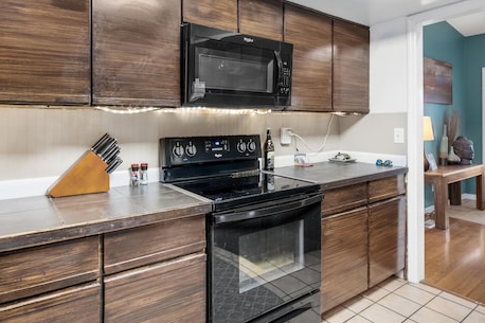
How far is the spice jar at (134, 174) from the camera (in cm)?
186.8
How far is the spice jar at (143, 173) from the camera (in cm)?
190.0
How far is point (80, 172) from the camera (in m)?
1.67
